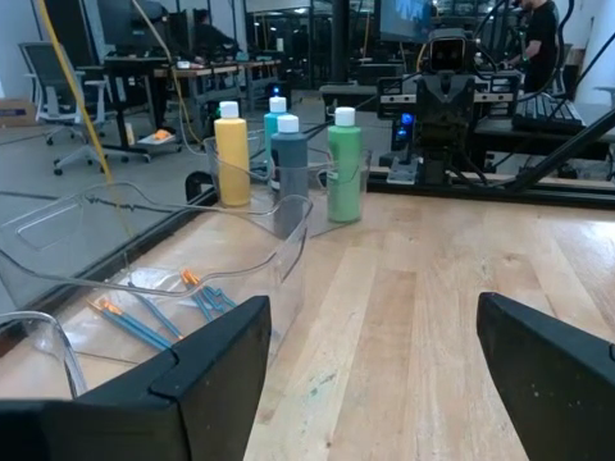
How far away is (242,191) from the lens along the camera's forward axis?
0.693 m

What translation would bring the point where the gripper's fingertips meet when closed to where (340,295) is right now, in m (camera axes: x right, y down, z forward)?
(0.019, 0.050, 0.341)

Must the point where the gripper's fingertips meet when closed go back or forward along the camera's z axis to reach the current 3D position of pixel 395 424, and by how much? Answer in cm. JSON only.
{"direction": "forward", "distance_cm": 18.2}

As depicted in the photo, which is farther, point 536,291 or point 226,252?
point 226,252

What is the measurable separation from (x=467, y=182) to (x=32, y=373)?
66.5cm

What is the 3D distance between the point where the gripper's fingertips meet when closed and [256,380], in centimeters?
3.5

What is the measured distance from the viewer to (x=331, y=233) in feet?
1.957

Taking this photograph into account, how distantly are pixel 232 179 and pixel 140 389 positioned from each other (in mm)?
633

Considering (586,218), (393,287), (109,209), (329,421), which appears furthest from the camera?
(586,218)

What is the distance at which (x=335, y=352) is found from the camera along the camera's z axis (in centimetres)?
36.4

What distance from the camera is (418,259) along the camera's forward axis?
519mm

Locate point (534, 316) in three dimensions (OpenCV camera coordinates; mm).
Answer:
(48, 18, 85)

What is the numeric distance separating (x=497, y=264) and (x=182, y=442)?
506 millimetres

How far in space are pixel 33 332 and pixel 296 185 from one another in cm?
31.9

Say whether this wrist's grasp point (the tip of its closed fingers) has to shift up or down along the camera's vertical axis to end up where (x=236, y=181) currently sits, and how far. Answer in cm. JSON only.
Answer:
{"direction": "up", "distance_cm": 10.0}

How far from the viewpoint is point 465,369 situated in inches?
13.33

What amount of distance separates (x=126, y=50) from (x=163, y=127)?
2.456 feet

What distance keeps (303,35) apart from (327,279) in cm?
460.3

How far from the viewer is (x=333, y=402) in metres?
0.312

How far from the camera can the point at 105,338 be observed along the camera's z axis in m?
0.389

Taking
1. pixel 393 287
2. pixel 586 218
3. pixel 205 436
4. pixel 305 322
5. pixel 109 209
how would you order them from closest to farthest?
1. pixel 205 436
2. pixel 305 322
3. pixel 393 287
4. pixel 109 209
5. pixel 586 218

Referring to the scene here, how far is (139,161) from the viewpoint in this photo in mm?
4041

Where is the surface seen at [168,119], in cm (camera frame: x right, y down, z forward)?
(-145.1, -116.2, 444.9)

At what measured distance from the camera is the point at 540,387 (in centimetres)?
7.6

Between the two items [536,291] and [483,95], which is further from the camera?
[483,95]

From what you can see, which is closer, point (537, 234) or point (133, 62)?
point (537, 234)

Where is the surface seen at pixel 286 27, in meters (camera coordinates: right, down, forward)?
(-0.222, -2.189, 4.500)
